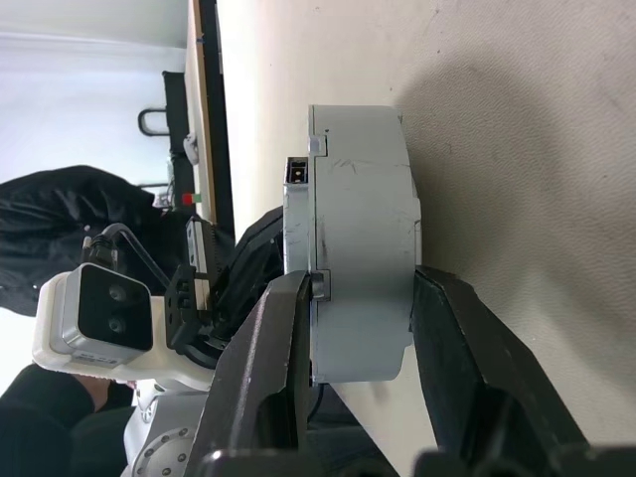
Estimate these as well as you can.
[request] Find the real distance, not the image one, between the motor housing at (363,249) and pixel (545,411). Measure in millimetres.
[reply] Close to 49 millimetres.
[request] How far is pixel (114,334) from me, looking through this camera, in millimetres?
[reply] Depth: 173 millimetres.
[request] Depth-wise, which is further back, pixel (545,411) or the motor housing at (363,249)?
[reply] Probably the motor housing at (363,249).
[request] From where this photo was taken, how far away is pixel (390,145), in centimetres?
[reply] That's 10.7 centimetres.
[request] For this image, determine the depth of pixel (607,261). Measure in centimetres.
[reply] I'd say 8.8 centimetres.
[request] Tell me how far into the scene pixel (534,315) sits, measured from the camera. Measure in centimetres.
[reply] Looks like 10.8 centimetres.
